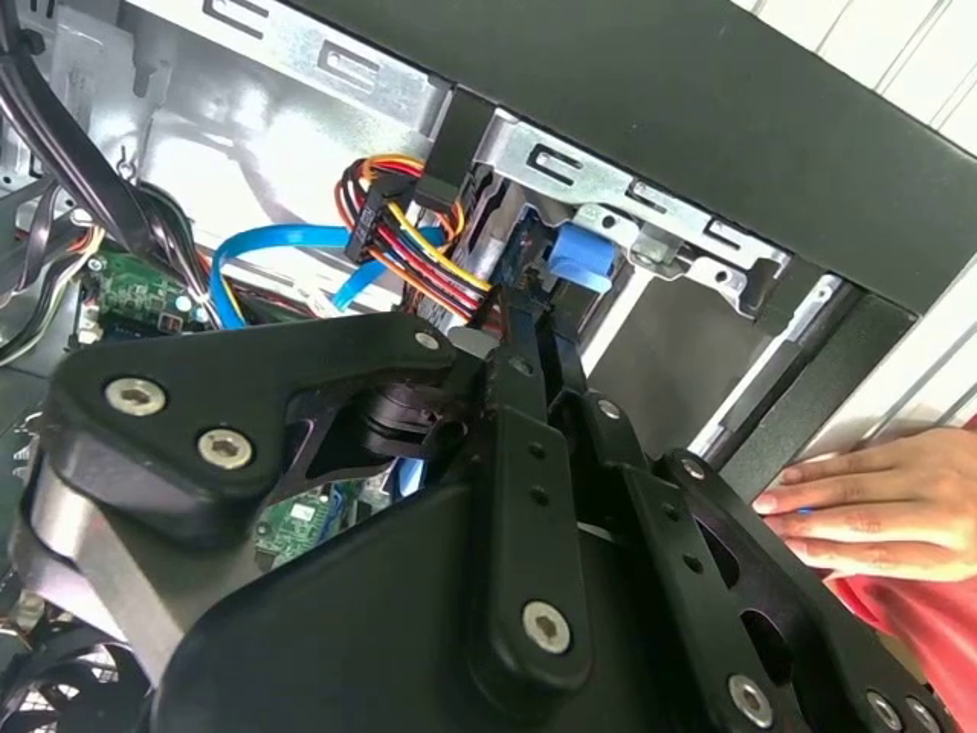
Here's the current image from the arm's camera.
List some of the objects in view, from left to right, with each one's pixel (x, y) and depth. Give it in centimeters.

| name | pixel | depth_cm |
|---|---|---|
| black cable bundle | [38, 235] | 21.7 |
| black cable bundle | [41, 310] | 29.8 |
| black cable bundle | [64, 150] | 16.2 |
| black cooling fan | [78, 678] | 33.9 |
| green circuit board | [128, 287] | 29.9 |
| black cable bundle | [177, 255] | 23.1 |
| green circuit board | [286, 530] | 39.3 |
| multicolored power cable | [399, 245] | 15.8 |
| blue plastic clip | [579, 255] | 15.6 |

